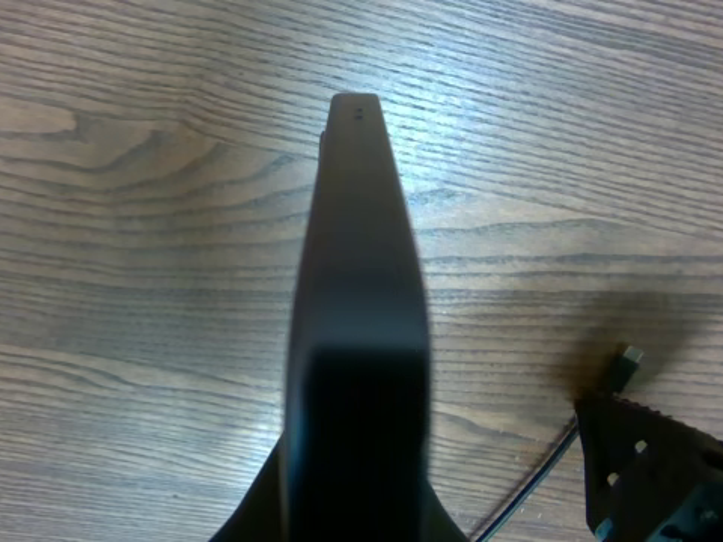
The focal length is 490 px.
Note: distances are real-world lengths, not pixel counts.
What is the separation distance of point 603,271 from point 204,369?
0.735 feet

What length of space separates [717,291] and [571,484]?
0.142 m

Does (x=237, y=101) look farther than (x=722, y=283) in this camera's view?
No

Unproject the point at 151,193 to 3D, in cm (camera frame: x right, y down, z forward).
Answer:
(-10.3, -3.8, 23.2)

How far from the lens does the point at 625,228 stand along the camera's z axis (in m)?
0.273

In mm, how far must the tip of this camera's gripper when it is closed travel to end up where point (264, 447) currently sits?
200

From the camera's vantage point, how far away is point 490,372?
0.935ft

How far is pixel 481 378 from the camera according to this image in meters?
0.285

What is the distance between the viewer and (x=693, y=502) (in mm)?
196

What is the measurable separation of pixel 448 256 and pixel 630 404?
122 millimetres

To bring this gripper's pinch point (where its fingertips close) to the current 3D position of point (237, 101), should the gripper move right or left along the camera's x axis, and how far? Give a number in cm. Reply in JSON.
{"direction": "left", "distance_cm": 5.0}

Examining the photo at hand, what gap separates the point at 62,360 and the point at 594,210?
29.3cm

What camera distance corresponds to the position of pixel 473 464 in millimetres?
301

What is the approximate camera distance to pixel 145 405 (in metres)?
0.260

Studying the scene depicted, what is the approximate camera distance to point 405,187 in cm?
25.0

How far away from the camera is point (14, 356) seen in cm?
24.2

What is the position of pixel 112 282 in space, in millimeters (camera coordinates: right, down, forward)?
(-127, 6, 240)

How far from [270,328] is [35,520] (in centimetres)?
18.3

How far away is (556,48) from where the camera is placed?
0.798 ft

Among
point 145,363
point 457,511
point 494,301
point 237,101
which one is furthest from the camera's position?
point 457,511

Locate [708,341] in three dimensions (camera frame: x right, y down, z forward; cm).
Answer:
(20.2, 4.1, 30.0)

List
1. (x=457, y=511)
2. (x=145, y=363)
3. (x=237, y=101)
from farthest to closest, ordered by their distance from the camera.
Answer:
(x=457, y=511) > (x=145, y=363) > (x=237, y=101)

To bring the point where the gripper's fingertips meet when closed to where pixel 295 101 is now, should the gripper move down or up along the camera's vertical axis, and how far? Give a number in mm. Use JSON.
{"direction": "up", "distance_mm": 115}

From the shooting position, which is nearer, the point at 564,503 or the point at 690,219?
the point at 690,219

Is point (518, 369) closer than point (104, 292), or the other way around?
point (104, 292)

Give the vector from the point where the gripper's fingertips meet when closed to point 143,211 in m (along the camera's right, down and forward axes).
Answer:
(-0.099, -0.063, 0.139)

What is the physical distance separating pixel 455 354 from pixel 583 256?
87 mm
